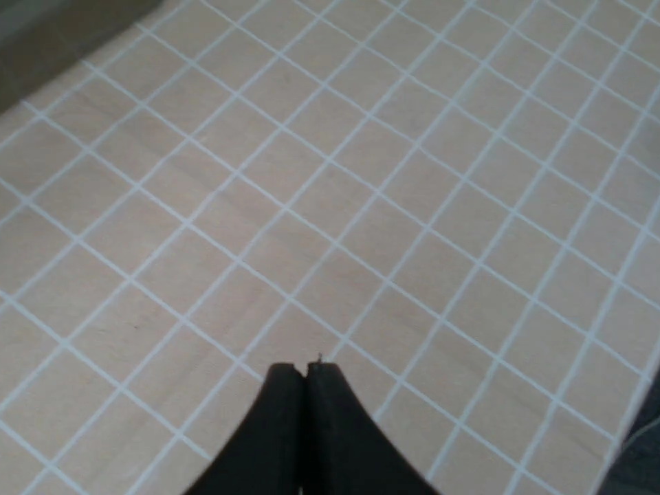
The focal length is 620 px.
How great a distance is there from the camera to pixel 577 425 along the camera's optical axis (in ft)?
1.208

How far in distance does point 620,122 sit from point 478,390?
0.829ft

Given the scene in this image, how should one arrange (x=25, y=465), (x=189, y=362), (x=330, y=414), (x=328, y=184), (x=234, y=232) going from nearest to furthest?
1. (x=330, y=414)
2. (x=25, y=465)
3. (x=189, y=362)
4. (x=234, y=232)
5. (x=328, y=184)

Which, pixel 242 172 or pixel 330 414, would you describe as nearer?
pixel 330 414

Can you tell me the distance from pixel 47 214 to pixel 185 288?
92mm

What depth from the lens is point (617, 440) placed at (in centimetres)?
37.0

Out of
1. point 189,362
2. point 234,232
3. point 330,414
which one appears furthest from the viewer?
point 234,232

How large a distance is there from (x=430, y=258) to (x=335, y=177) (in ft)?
0.265

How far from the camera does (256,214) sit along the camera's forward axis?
38.3 cm

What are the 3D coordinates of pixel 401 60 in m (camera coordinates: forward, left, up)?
(0.467, -0.053, 0.139)

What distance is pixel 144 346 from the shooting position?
331 millimetres

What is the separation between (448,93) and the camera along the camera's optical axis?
1.517ft

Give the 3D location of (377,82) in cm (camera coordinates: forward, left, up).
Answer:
(45.2, -3.4, 11.9)

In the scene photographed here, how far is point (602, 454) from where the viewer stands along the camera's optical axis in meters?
0.363

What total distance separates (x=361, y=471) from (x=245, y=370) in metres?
0.267

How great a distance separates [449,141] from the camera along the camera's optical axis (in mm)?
443

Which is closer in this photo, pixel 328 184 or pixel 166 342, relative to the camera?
pixel 166 342

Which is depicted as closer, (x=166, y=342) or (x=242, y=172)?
(x=166, y=342)

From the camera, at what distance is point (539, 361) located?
1.252 feet

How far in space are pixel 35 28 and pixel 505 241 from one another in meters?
0.303

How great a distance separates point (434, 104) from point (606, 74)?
0.505ft

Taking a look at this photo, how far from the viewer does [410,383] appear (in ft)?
1.170

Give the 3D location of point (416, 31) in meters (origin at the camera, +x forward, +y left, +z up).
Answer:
(0.484, -0.066, 0.165)
